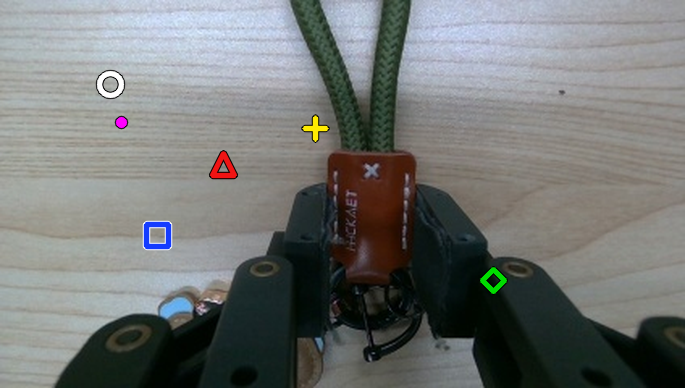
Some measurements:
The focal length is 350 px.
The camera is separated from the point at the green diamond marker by 6.7 cm.
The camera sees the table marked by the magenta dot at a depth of 10.3 cm.
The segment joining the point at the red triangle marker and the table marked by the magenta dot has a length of 3.2 cm.
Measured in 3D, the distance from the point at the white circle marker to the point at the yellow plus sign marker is 6.0 cm.
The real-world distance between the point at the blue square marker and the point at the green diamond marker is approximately 9.9 cm.
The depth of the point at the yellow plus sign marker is 10.3 cm.
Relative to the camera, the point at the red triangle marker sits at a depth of 10.6 cm.
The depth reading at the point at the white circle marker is 10.0 cm.
